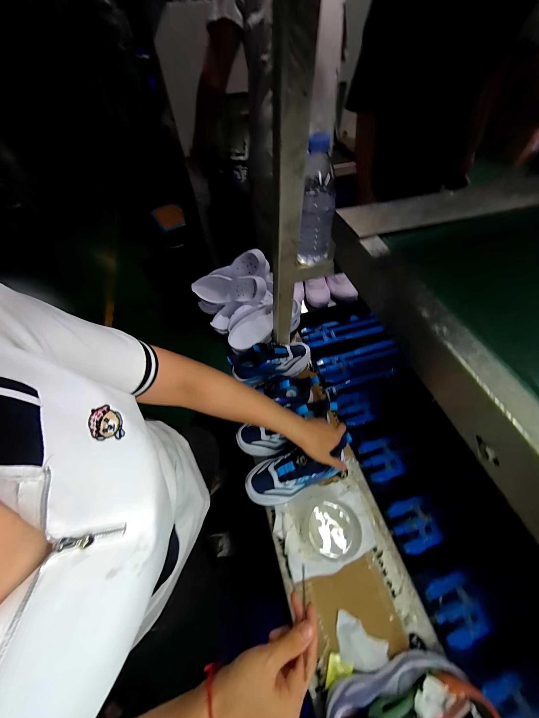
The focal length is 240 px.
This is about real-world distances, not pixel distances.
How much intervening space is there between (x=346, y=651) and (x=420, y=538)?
254 mm

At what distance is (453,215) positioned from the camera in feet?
1.420

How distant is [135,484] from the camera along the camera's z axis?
215 mm

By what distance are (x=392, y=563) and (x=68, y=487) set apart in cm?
58.7

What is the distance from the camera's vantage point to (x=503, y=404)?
0.252 meters

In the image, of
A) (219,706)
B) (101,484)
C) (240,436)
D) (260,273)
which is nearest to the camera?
(101,484)

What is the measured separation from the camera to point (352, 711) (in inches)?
13.99

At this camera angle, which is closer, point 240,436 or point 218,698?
point 218,698

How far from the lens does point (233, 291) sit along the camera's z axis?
29.91 inches

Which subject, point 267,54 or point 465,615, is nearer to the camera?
point 465,615

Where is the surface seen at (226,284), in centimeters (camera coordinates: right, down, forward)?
(-13.7, -24.0, 77.0)

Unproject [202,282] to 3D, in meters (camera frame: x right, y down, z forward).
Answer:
(-0.221, -0.252, 0.796)

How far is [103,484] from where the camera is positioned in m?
0.195

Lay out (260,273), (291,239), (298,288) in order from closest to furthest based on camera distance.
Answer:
(291,239) → (260,273) → (298,288)

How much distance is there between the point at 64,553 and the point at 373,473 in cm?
60.8

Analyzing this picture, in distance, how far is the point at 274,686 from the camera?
0.243 meters

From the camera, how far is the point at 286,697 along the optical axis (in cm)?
23.9

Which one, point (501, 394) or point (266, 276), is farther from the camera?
point (266, 276)

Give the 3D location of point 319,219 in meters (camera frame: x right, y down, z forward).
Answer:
(0.087, -0.241, 0.415)

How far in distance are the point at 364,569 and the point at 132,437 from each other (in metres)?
0.527

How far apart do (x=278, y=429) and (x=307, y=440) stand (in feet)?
0.190

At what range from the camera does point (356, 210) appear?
1.508 ft

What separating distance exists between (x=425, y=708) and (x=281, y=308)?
0.721 metres
